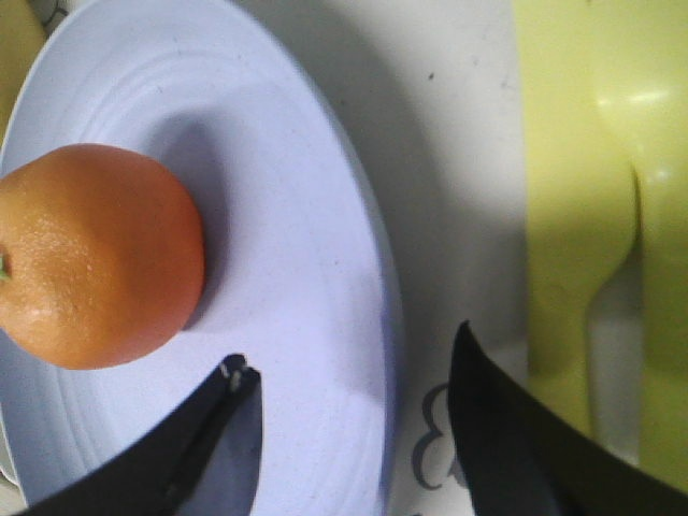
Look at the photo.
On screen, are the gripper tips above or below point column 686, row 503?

above

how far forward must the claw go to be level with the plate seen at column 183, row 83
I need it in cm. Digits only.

10.1

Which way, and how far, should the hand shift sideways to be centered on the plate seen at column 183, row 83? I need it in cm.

left: 6.0

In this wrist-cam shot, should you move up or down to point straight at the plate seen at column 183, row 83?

up

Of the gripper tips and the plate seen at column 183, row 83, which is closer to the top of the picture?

the plate seen at column 183, row 83

